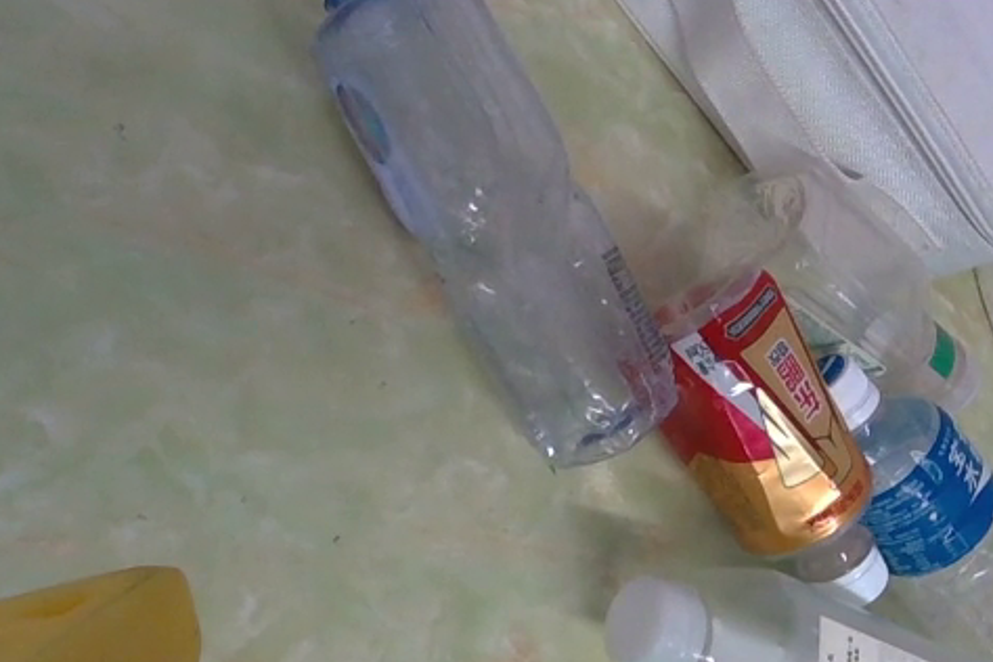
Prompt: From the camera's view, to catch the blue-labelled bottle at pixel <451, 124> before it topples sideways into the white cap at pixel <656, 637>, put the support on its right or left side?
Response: right

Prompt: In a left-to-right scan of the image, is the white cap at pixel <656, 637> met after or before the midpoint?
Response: after

